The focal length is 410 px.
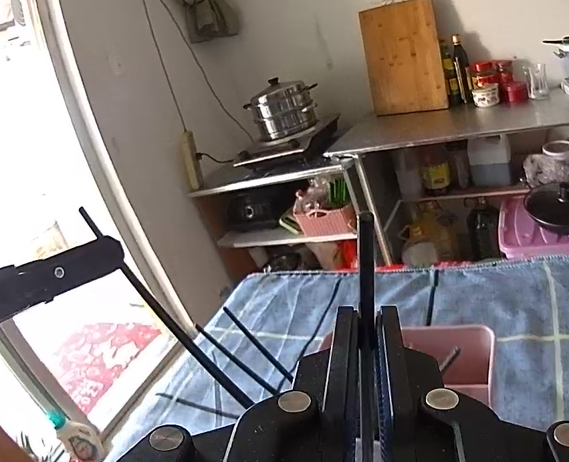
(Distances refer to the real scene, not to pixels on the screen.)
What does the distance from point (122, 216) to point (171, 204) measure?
0.211 m

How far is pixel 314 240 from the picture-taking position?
154.5cm

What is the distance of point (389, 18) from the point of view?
140.4cm

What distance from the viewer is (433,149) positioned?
1497 millimetres

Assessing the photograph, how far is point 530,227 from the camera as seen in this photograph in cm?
122.4

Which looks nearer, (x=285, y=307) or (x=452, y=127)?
(x=285, y=307)

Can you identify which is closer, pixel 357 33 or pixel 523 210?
pixel 523 210

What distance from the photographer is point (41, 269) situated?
163 mm

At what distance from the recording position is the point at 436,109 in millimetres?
1442

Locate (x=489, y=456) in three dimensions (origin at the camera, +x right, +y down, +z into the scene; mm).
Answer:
(33, 40, 57)

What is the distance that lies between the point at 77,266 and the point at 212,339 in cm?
42.0

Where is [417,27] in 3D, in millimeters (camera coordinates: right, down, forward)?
(476, -769, 1355)

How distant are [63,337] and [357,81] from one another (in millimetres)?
2432

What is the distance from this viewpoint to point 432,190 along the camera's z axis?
5.120ft

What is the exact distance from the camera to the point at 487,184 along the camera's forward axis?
1.439 meters

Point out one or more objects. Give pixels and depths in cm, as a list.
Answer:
- pink caddy (471, 356): 30.2 cm

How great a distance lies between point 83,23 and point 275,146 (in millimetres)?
892

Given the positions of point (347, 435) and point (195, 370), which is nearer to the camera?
point (347, 435)
